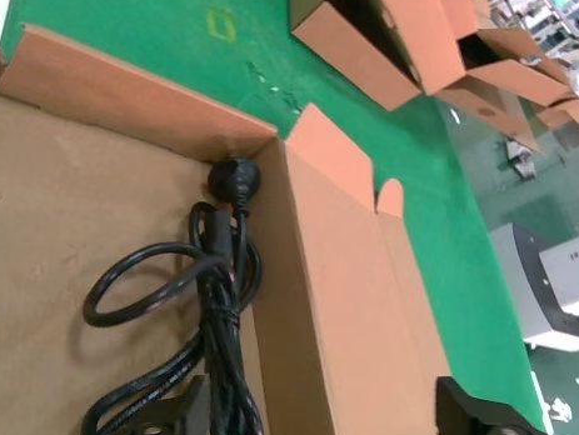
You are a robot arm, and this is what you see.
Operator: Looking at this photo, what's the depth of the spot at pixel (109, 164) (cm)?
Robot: That's 30.4 centimeters.
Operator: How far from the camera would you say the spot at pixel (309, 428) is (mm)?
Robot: It's about 281 millimeters away.
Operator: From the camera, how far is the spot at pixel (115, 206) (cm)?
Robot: 29.5 centimeters or so.
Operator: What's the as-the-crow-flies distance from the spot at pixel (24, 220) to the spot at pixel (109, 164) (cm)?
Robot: 6.8 centimeters
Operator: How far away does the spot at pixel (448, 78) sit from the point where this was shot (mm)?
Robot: The camera is 573 millimeters from the spot at pixel (448, 78).
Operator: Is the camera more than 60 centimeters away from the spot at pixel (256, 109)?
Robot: No
